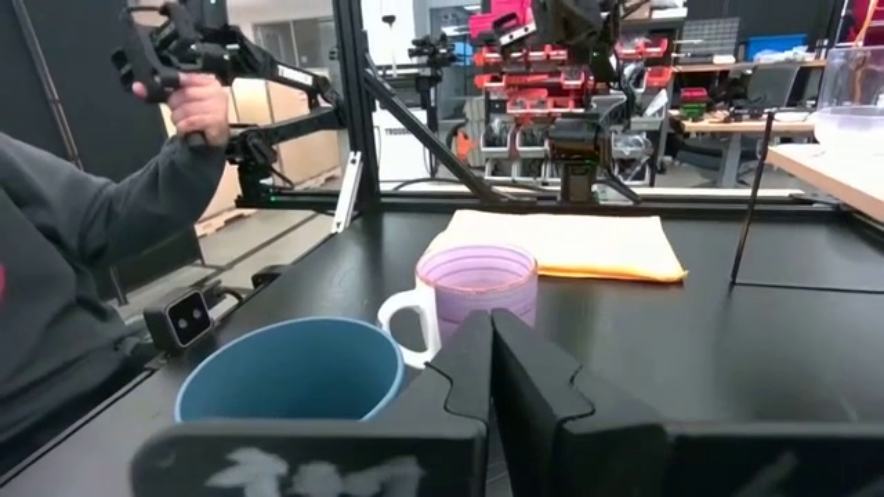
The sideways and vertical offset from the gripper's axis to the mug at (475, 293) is 0.3 in to the right and 2.6 in down.
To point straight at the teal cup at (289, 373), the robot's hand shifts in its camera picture down.
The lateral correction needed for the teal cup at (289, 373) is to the left.
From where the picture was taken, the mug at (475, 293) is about 11.0 in away.
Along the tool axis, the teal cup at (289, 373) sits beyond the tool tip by 3.2 in.
